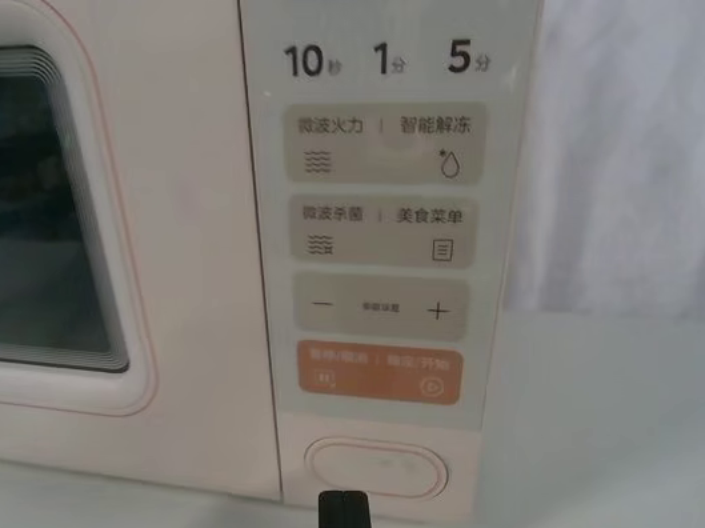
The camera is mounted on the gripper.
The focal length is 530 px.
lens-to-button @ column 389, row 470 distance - 8.3 inches
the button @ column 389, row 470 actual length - 2.2 inches
